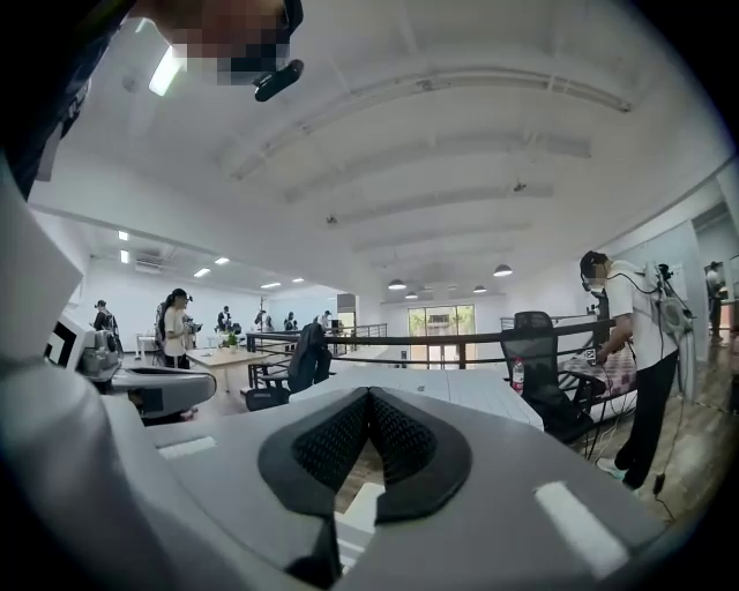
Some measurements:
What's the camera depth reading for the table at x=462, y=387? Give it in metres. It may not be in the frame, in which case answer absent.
0.89 m

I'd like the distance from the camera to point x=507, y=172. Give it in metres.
2.21 m

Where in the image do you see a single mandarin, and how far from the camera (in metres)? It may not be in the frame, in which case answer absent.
absent

